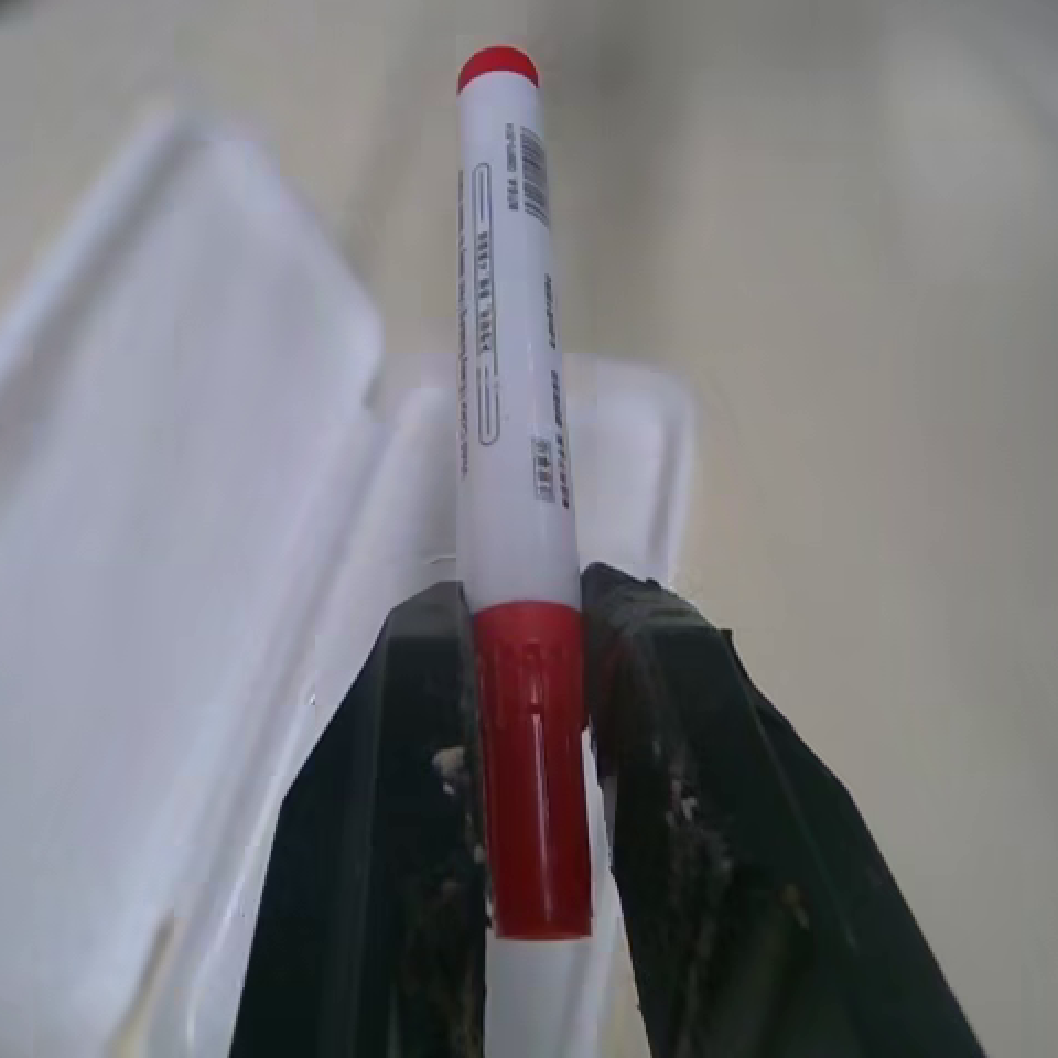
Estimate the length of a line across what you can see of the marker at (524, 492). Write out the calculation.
Actual span ~ 1.4 cm
Edge pixels: (458, 498), (570, 489)
Span in the image = sqrt((570 - 458)**2 + (498 - 489)**2) = 112 px
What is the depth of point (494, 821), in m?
0.09
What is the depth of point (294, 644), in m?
0.22
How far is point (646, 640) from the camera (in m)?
0.08
